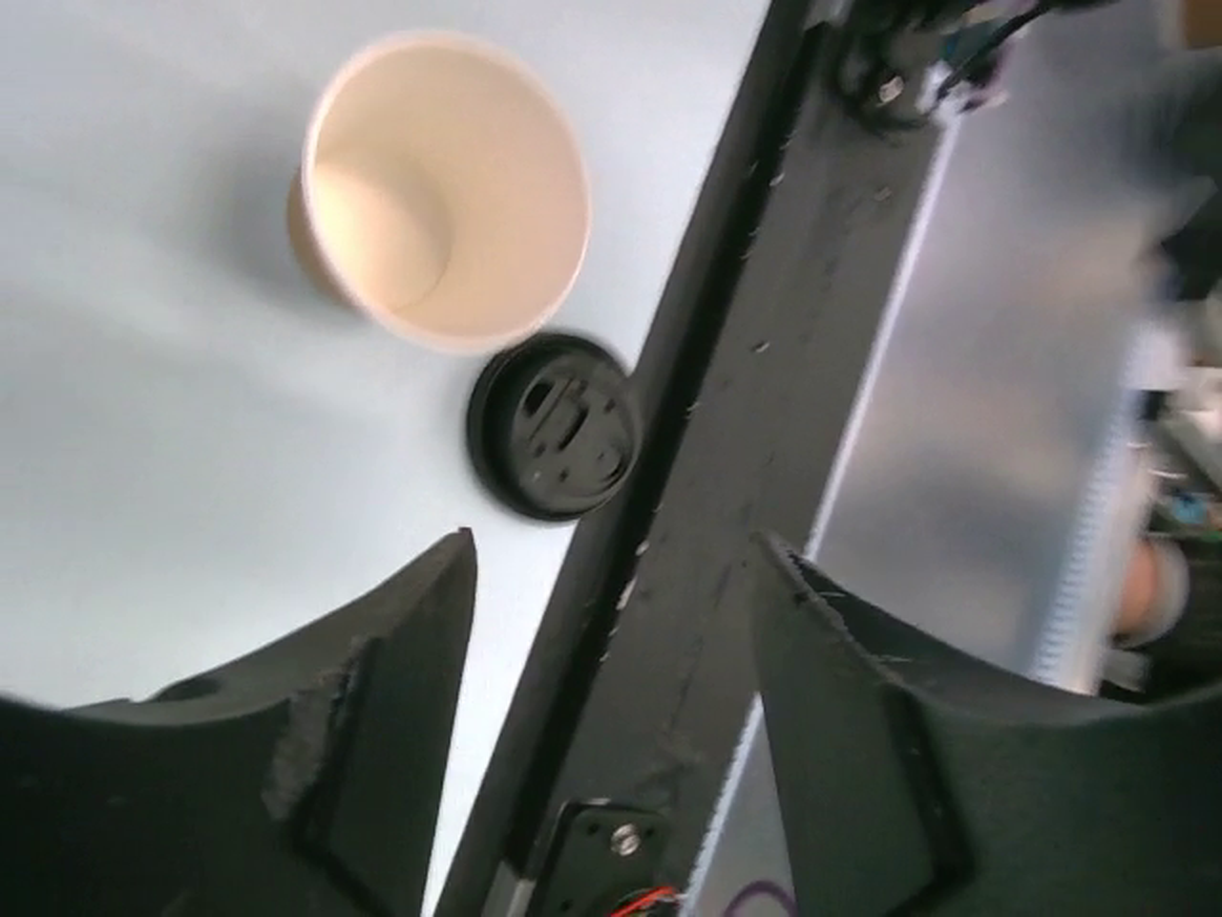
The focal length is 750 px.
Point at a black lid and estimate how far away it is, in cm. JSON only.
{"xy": [554, 421], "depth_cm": 32.9}
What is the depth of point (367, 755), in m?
0.085
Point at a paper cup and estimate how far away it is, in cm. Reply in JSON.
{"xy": [440, 201], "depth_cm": 30.0}
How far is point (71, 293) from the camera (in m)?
0.241
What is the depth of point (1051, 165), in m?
0.558
